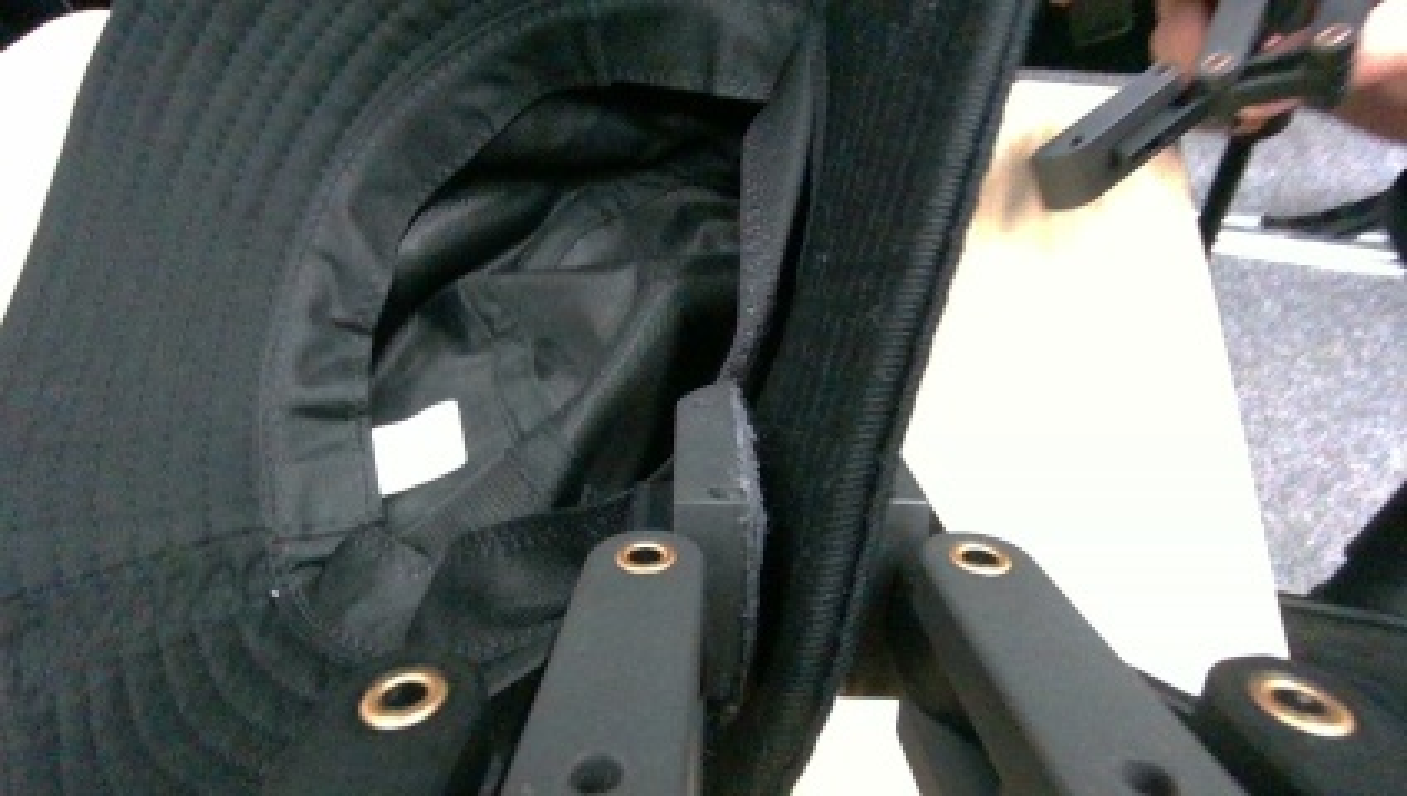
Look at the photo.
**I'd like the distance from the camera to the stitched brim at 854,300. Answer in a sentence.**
It's 8 cm away.

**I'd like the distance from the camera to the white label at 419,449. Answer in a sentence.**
It's 23 cm away.

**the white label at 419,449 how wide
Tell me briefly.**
3 cm or so.

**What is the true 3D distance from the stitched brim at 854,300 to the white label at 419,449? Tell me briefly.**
Looks like 18 cm.

